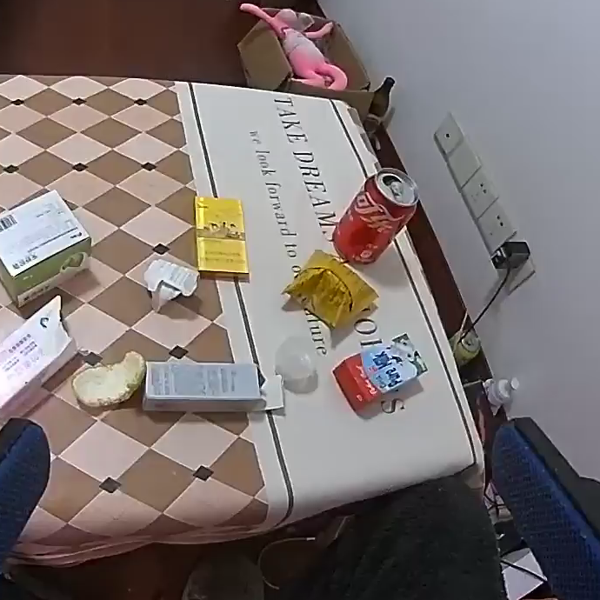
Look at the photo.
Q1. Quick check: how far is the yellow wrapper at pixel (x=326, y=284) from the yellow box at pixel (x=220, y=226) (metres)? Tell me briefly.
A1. Roughly 0.136 metres.

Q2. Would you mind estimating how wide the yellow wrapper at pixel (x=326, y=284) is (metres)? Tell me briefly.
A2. About 0.080 metres, judging by the image.

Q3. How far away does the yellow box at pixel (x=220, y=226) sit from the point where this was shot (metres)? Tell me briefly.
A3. About 0.594 metres.

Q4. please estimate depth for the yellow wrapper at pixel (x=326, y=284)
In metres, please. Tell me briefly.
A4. The camera is 0.561 metres from the yellow wrapper at pixel (x=326, y=284).

